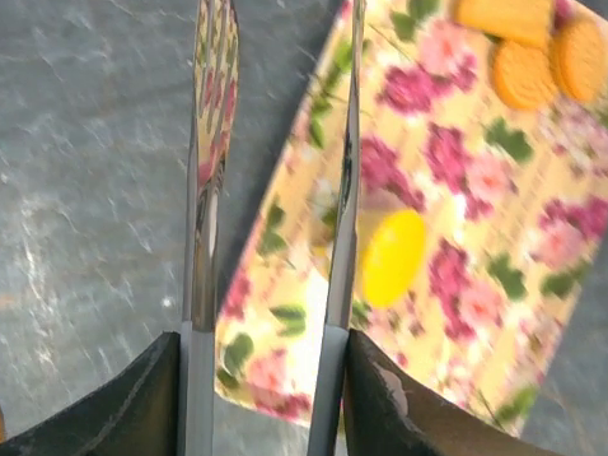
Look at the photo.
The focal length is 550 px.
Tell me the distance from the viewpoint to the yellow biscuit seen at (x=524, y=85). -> The yellow biscuit seen at (x=524, y=85) sits about 32.7 cm away.
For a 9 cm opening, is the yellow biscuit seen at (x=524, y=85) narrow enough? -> Yes.
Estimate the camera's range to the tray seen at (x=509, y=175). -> About 34.5 cm from the camera.
